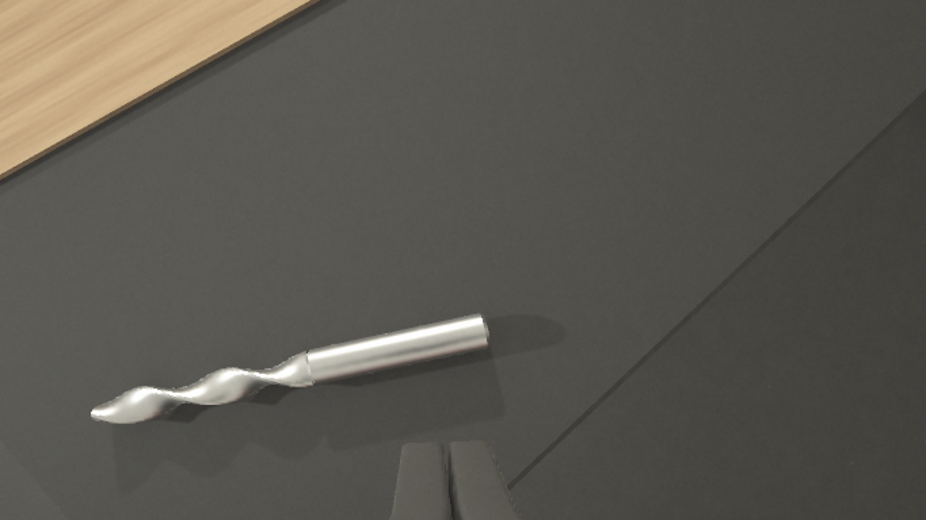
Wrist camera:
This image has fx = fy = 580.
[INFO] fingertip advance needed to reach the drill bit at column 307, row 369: 4 cm
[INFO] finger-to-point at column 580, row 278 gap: 8 cm
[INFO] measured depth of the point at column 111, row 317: 19 cm
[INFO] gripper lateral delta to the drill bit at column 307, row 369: left by 4 cm
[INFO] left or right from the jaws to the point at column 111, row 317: left
